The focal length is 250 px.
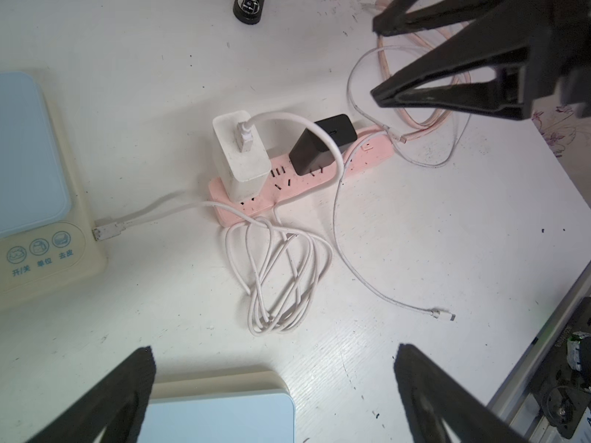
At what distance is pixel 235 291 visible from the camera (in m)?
0.24

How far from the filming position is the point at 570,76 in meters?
0.13

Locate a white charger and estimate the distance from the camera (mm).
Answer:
(239, 150), 188 mm

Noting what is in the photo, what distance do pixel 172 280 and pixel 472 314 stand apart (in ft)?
1.21

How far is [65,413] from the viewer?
2.39 inches

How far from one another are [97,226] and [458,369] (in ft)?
1.38

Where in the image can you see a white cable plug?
(108, 231)

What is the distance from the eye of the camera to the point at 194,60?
0.28 metres

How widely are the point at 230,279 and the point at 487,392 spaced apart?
337 millimetres

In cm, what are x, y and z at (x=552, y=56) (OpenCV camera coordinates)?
(10.0, -6.1, 10.5)

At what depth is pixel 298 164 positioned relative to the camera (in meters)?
0.25

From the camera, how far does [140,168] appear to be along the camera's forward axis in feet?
0.78

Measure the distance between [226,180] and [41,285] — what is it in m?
0.16

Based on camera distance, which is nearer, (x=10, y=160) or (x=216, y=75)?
(x=10, y=160)

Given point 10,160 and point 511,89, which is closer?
point 511,89

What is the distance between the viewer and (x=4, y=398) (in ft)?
0.56

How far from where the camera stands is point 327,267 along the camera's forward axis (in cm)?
28.1

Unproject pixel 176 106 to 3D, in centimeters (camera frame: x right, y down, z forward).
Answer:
(-13.3, -11.9, 26.3)

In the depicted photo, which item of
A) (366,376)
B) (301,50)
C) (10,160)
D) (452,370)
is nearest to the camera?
(10,160)
